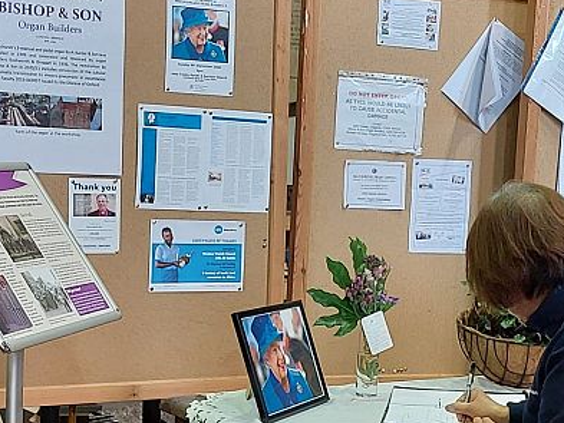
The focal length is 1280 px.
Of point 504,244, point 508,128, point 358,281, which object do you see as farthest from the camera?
point 508,128

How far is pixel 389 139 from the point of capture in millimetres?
3382

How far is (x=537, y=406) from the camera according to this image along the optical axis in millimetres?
2333

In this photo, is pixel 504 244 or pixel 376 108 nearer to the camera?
pixel 504 244

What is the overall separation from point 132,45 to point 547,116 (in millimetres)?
1164

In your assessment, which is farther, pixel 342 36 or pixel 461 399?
pixel 342 36

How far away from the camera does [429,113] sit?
3.43m

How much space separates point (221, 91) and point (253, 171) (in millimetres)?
216

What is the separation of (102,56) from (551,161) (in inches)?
50.2

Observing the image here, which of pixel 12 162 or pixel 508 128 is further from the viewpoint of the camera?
pixel 508 128

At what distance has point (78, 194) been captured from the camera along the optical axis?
306 cm

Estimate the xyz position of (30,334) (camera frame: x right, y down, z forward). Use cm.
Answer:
(-44, 22, 226)

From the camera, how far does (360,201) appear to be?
336 centimetres

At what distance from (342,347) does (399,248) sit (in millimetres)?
312

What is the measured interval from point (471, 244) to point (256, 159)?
3.08ft

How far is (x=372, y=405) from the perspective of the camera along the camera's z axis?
2.88m

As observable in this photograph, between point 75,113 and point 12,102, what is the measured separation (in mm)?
148

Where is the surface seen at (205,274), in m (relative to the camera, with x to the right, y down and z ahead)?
(-0.19, 0.16, 3.21)

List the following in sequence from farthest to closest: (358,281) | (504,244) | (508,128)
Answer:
(508,128)
(358,281)
(504,244)

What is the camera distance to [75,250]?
2561 mm

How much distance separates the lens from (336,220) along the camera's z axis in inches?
131

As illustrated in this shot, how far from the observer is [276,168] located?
10.7ft

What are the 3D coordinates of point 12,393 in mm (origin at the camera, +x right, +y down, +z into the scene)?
(-489, 331, 2329)
